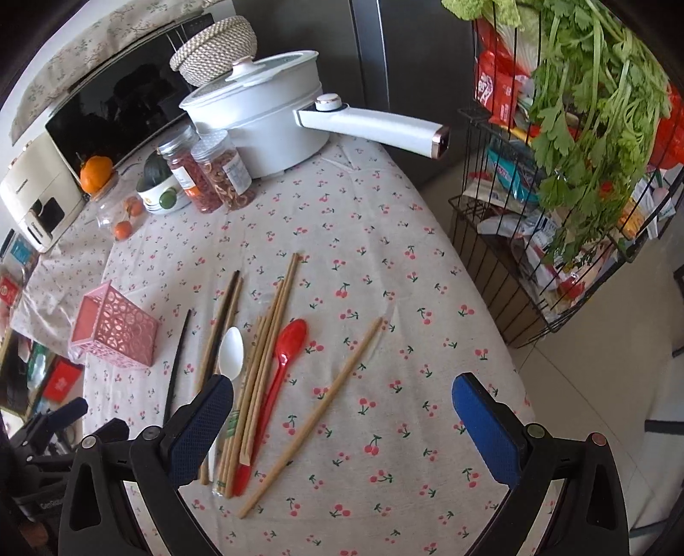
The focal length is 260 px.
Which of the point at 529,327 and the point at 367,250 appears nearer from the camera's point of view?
the point at 367,250

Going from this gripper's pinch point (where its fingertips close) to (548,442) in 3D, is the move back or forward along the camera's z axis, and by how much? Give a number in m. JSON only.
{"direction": "back", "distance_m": 0.075}

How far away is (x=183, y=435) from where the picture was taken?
0.06m

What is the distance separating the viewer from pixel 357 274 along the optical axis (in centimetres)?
27.6

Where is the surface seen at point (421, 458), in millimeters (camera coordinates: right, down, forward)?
(62, 125, 178)

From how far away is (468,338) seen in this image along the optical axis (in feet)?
0.72

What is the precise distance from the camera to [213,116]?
0.26 metres

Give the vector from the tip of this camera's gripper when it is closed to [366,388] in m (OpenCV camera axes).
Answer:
(0.018, 0.038, 0.089)

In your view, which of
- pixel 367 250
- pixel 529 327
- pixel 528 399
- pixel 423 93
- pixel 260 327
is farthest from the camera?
pixel 423 93

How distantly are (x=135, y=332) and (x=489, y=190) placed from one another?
54.5 cm

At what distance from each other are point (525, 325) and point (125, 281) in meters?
0.69

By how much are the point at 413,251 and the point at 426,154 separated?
0.11 metres

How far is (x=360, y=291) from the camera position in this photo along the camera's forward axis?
0.27m

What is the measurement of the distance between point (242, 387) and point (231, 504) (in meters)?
0.12

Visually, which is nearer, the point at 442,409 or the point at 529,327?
the point at 442,409

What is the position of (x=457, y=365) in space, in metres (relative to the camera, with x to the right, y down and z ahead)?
(0.099, 0.056, 0.210)

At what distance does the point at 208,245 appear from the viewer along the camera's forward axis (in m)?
0.34

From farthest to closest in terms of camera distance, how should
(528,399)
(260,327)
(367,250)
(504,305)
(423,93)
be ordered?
(423,93)
(504,305)
(367,250)
(260,327)
(528,399)

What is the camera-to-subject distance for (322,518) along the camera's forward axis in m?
0.16

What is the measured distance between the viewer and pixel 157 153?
334 mm

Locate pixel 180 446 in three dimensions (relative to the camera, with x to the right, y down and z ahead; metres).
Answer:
(-0.050, 0.044, 0.060)

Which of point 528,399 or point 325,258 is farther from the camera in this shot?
point 325,258

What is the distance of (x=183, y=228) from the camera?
36.9 cm

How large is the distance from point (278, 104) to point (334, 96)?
0.249 feet

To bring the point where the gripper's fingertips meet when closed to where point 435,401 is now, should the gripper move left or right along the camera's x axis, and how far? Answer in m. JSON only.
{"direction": "right", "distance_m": 0.075}

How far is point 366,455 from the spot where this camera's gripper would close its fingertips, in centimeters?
10.8

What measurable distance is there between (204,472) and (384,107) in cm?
66.4
